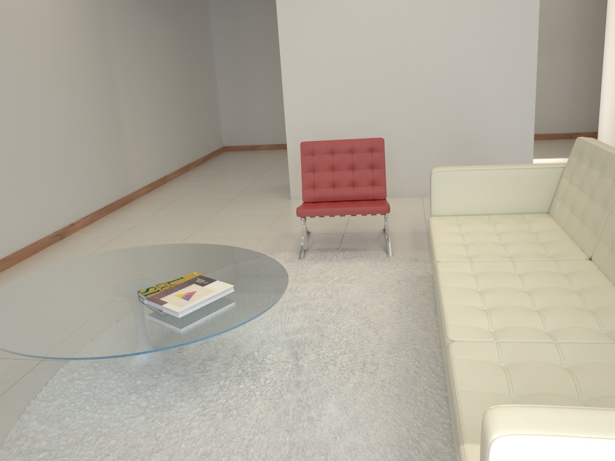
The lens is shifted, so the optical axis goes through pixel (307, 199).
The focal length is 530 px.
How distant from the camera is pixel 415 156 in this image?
5.48 meters

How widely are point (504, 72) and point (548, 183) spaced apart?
7.30 feet

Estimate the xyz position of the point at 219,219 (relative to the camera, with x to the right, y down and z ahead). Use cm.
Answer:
(-87, 20, 526)

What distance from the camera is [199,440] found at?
213 cm

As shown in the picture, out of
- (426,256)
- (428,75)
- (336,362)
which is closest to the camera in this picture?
(336,362)

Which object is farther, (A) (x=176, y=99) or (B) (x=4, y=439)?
(A) (x=176, y=99)

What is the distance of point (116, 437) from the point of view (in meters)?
2.19

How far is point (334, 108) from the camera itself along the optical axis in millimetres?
5495

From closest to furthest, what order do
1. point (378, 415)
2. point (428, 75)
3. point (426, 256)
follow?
point (378, 415) → point (426, 256) → point (428, 75)

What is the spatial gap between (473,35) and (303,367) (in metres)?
3.81

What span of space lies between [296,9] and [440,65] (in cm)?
153

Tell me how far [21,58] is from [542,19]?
23.3 feet

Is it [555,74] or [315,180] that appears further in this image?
[555,74]

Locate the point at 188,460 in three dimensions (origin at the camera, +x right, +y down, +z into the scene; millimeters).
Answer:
(-455, 1004, 2039)

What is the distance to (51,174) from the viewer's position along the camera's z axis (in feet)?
15.9

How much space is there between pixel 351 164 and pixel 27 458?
2989mm

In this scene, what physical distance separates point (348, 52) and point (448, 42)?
0.97 m

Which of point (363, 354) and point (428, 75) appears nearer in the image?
point (363, 354)

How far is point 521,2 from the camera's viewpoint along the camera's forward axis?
4.94 meters

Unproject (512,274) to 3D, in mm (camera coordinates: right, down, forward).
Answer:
(960, 351, 2489)

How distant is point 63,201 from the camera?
5.00 m

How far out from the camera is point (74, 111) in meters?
5.20

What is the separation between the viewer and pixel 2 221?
424cm
